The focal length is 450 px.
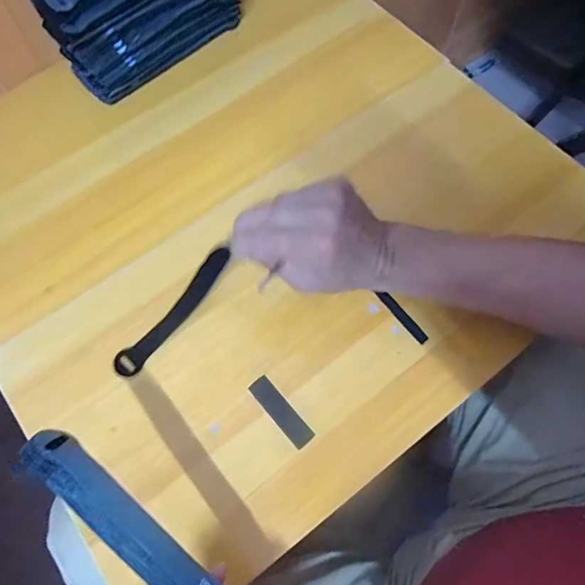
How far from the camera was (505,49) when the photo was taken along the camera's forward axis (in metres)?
1.238

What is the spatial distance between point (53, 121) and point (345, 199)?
16.28 inches

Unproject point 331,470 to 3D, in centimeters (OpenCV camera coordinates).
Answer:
(3.3, 15.1, 37.2)

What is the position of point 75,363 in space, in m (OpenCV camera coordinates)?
(-0.198, 0.067, 0.403)

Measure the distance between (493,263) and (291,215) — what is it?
6.46 inches

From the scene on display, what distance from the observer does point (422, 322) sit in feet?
1.395

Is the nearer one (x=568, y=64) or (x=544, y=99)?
(x=568, y=64)

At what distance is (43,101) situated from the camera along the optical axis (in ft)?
1.843

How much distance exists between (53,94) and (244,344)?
41.1 cm

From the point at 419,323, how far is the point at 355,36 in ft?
1.213

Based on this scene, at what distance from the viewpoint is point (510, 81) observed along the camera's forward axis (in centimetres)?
131.8

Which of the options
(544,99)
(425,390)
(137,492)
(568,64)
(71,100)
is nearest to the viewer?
(137,492)

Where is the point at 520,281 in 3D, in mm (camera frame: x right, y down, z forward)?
(175, -6, 355)

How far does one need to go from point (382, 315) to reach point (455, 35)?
113.0cm

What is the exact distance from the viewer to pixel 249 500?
1.174 feet

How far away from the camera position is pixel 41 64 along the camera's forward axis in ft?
1.866

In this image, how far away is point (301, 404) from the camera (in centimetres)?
39.5

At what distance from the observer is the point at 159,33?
530 mm

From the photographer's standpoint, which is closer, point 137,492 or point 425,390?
point 137,492

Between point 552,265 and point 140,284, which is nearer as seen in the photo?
point 552,265

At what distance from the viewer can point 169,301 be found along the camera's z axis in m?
0.432

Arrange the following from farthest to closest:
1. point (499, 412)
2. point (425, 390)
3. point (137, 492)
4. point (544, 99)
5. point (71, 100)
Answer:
point (544, 99), point (71, 100), point (499, 412), point (425, 390), point (137, 492)

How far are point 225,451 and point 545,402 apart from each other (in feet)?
1.099
